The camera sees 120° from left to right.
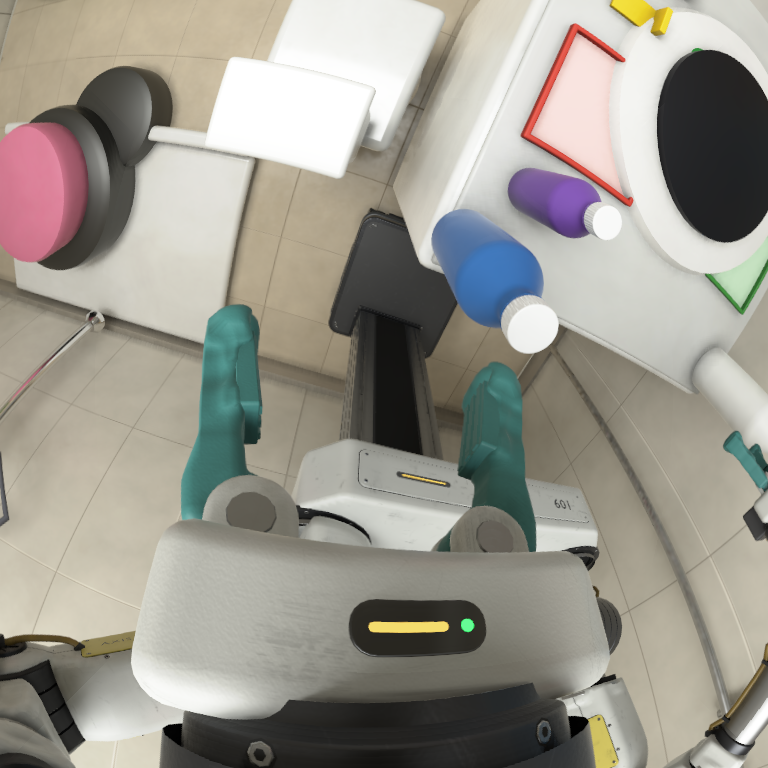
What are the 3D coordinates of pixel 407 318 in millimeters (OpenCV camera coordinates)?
(82, -230, 1275)

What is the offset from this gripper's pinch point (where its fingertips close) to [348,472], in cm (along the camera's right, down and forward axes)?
(-2.9, 9.4, 22.5)

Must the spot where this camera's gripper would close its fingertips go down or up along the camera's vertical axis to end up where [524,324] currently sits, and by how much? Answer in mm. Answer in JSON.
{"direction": "up", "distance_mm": 30}

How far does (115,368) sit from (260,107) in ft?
4.325

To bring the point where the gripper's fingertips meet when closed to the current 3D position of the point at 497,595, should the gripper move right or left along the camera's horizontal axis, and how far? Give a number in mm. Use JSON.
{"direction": "right", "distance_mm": 22}

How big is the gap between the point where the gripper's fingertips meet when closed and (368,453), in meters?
0.264

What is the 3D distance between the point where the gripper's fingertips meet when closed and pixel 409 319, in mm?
1178

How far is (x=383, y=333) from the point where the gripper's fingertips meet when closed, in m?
1.049

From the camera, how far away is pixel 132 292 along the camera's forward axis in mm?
1353

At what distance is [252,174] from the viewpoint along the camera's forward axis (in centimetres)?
116.3

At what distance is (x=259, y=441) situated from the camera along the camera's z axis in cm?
130.5

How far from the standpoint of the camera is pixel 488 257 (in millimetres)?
266

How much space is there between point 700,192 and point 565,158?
21.9 cm

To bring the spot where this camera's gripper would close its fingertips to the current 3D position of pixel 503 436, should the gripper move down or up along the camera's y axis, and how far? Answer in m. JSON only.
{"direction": "down", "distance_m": 0.023}

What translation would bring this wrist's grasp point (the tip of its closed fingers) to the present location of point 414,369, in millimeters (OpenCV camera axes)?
(93, -33, 933)

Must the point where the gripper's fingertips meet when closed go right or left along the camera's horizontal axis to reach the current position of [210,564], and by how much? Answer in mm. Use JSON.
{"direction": "left", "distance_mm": 17}

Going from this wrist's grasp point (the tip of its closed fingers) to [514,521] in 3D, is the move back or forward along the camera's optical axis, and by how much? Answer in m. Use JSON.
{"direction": "back", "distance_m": 0.046}

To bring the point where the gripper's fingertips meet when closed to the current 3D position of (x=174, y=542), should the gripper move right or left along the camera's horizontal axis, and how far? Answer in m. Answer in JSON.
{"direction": "left", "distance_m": 0.022}

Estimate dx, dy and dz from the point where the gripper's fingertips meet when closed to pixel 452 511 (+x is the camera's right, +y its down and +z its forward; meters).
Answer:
(0.074, 0.137, 0.229)

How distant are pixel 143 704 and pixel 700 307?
86.6 centimetres
